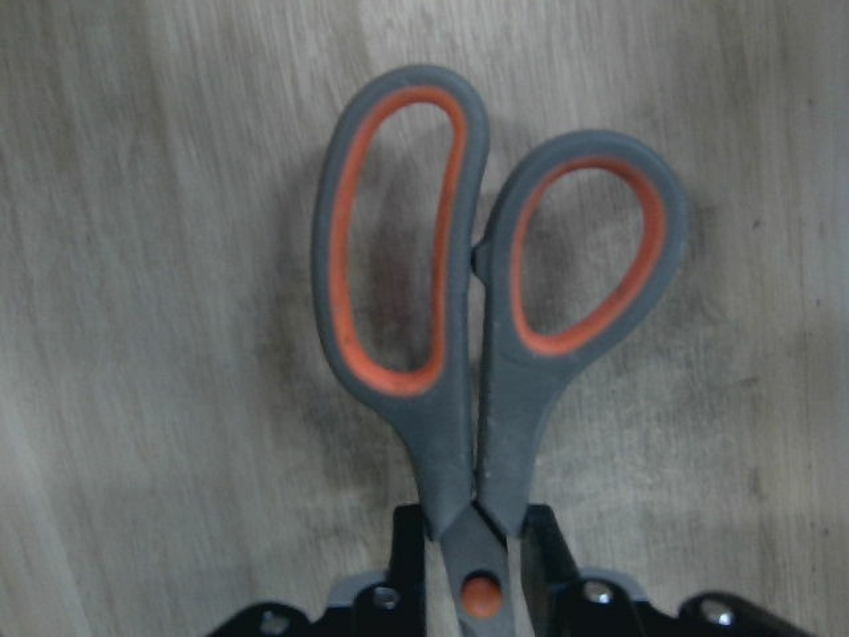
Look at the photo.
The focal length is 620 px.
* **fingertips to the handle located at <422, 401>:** 4.7 cm.
